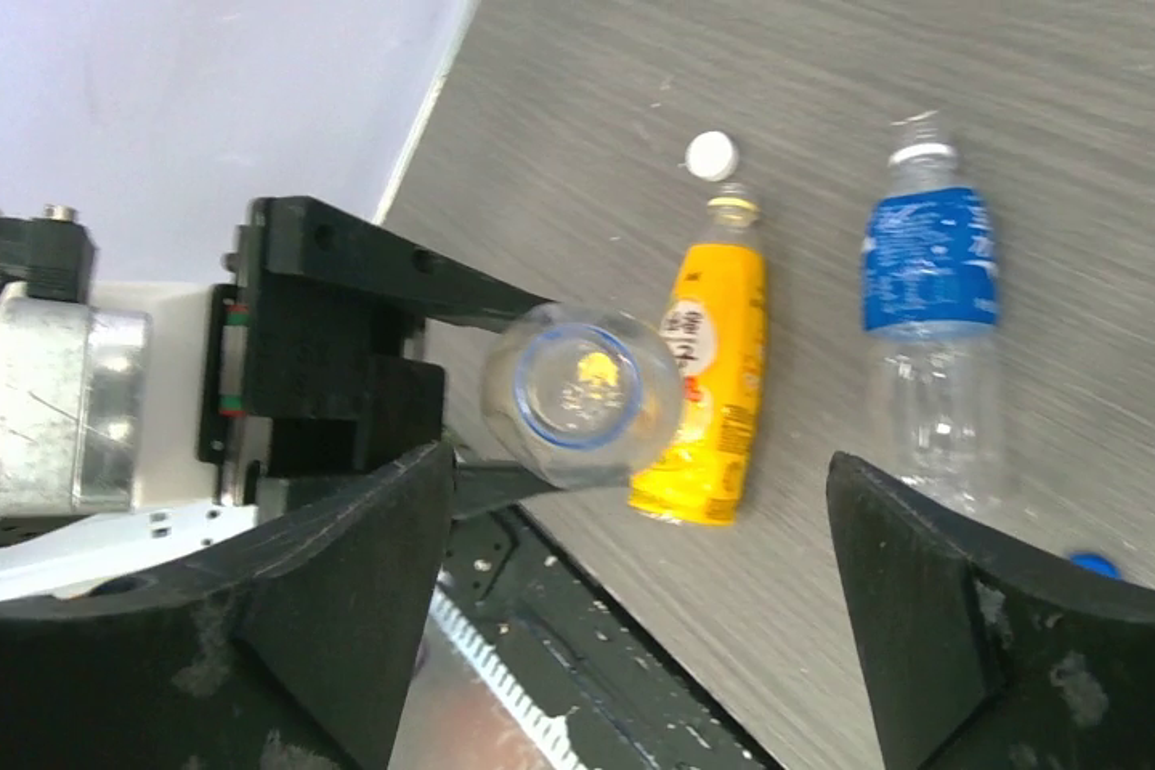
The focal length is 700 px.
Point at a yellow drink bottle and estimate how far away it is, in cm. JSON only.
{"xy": [687, 490], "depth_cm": 40.8}
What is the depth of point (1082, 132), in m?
0.363
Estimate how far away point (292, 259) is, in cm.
18.6
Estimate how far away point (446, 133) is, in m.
0.639
